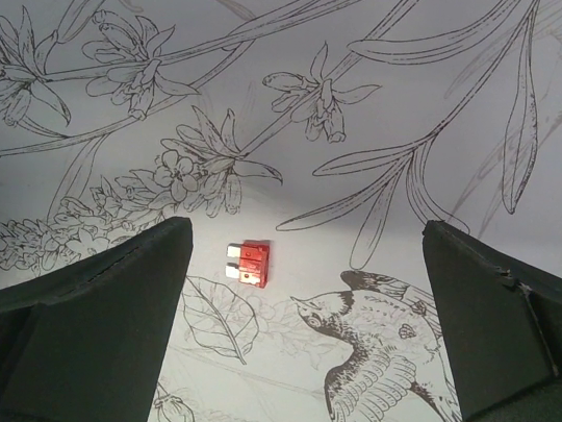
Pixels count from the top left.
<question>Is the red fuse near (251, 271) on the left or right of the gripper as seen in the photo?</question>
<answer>Left.</answer>
